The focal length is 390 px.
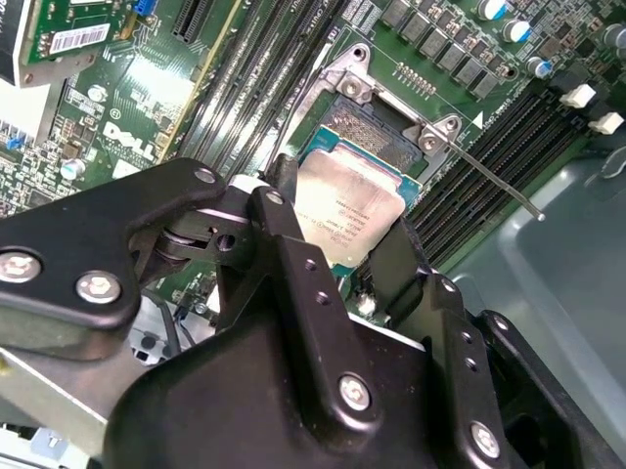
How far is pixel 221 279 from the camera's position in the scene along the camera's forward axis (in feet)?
0.356

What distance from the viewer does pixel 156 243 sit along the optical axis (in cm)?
9.9

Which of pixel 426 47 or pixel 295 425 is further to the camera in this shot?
pixel 426 47

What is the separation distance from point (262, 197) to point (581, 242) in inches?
5.93

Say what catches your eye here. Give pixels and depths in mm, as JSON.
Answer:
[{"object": "black square socket", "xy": [377, 132], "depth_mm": 187}, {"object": "cpu", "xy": [347, 218], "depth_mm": 148}, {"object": "thin metal lever", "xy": [499, 180], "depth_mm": 195}]

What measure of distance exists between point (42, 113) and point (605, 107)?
10.04 inches

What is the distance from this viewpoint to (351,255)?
6.23 inches

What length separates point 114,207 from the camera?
7.8 centimetres

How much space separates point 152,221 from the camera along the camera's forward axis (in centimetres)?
8.3

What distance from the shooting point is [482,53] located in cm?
16.8

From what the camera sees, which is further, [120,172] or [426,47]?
[120,172]

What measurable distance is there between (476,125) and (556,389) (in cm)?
13.1

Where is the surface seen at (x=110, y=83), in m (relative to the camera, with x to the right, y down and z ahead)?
(-0.095, -0.070, 0.181)

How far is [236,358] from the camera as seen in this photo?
6.5cm

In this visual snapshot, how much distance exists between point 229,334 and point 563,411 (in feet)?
0.251

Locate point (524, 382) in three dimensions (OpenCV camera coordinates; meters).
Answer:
(0.053, 0.038, 0.096)

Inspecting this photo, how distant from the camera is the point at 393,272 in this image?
0.455 ft
